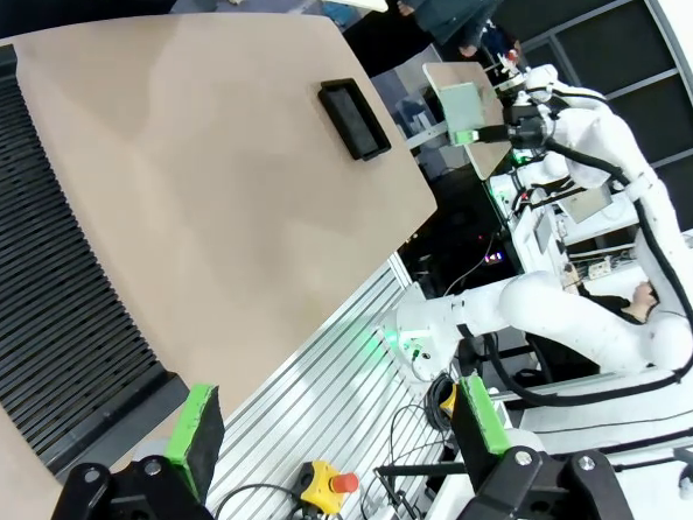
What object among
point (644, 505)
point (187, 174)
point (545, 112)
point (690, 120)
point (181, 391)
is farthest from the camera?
point (690, 120)

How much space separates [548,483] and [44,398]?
0.421 m

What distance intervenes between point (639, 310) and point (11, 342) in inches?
108.05

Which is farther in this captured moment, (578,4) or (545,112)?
(578,4)

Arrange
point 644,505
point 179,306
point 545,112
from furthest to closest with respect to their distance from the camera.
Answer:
1. point 644,505
2. point 545,112
3. point 179,306

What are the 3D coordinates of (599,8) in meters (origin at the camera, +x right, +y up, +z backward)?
(2.617, 2.621, -3.269)

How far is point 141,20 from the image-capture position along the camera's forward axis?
55.4cm

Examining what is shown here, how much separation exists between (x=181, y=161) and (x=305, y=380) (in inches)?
18.42

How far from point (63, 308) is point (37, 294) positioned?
1.25 inches

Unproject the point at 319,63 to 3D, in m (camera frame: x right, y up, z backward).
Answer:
(-0.061, 0.445, -0.888)

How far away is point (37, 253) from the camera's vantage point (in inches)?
14.00

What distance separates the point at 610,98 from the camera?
374.0 centimetres

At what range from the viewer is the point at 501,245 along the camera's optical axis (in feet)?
8.883

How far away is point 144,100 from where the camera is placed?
529 mm

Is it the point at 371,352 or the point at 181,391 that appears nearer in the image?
the point at 181,391

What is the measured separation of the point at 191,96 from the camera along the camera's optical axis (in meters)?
0.595

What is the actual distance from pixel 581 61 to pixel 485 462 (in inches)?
192.73

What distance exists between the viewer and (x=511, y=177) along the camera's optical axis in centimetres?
193.2

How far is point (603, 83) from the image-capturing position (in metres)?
3.705

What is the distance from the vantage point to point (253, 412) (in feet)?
2.252

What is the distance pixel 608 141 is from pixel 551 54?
415.2cm

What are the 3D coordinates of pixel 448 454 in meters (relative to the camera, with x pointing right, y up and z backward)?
(0.290, -0.545, -1.084)

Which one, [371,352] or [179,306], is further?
[371,352]
